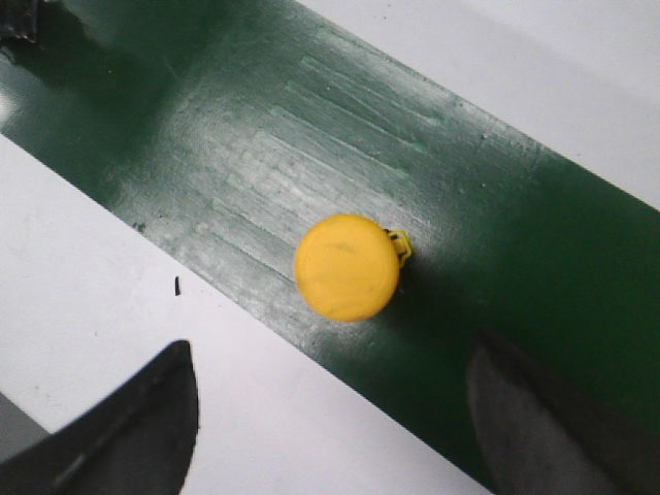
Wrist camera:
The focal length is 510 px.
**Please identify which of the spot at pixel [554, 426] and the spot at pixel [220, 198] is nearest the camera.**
The spot at pixel [554, 426].

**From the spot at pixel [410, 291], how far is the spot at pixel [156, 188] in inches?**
5.7 inches.

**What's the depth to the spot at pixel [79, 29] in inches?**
11.3 inches.

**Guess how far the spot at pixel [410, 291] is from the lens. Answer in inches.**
9.7 inches.

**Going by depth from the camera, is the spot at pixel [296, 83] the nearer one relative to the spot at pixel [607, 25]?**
Yes.

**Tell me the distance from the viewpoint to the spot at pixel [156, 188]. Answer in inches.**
10.7 inches.

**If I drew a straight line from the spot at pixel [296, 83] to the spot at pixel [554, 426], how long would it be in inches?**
8.7 inches.

